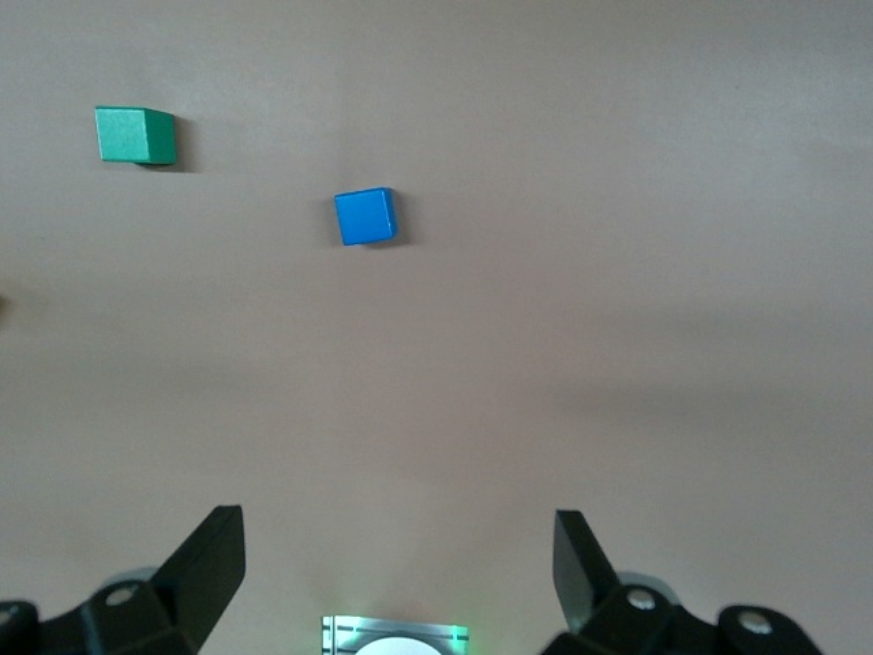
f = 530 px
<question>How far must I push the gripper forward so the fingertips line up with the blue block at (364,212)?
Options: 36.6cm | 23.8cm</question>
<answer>36.6cm</answer>
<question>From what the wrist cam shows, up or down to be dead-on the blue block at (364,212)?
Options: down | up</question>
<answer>up</answer>
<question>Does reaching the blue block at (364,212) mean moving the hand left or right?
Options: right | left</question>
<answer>left</answer>
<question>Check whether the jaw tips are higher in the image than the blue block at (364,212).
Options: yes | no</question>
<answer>no</answer>
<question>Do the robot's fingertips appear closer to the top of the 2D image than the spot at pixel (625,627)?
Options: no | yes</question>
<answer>yes</answer>
